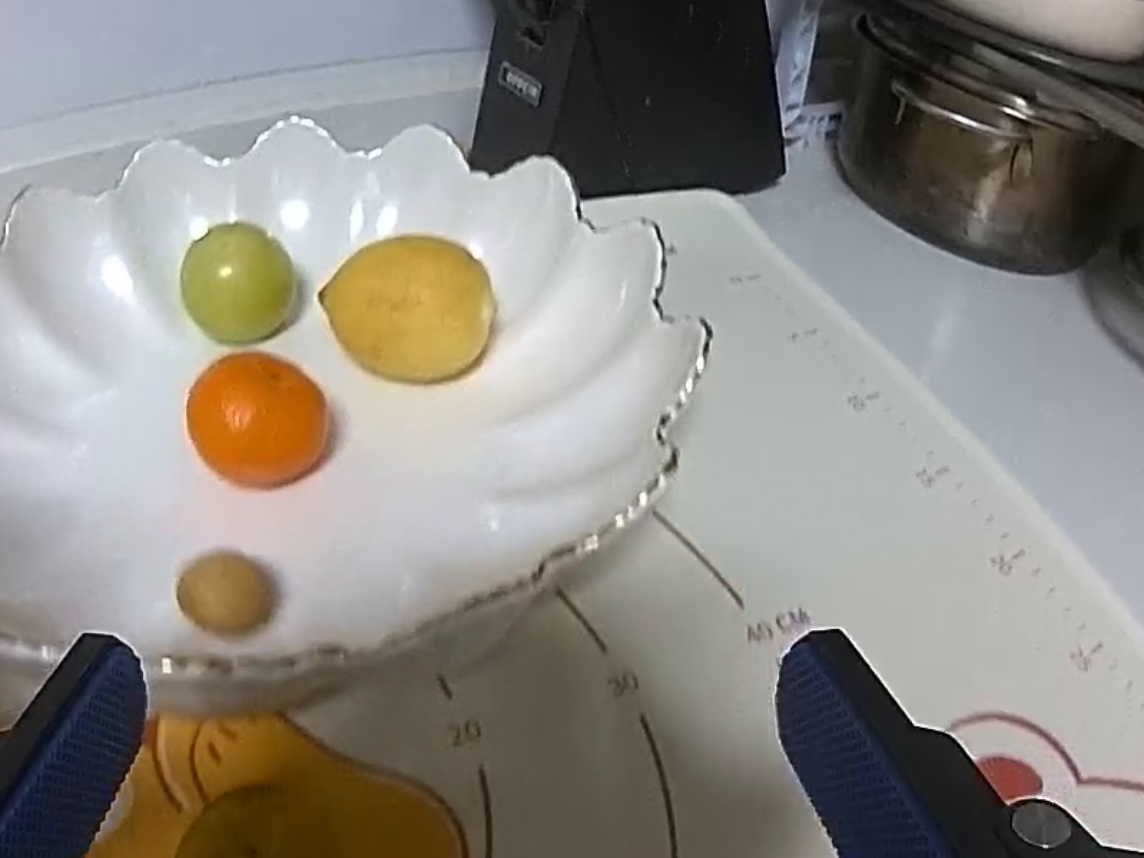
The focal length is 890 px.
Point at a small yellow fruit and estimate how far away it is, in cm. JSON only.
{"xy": [411, 304], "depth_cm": 31.1}
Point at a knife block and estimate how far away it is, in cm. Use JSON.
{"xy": [642, 78], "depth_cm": 41.8}
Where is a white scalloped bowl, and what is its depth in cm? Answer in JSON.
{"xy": [36, 484], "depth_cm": 29.3}
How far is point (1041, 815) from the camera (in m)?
0.067
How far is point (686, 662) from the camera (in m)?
0.255
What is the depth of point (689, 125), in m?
0.447
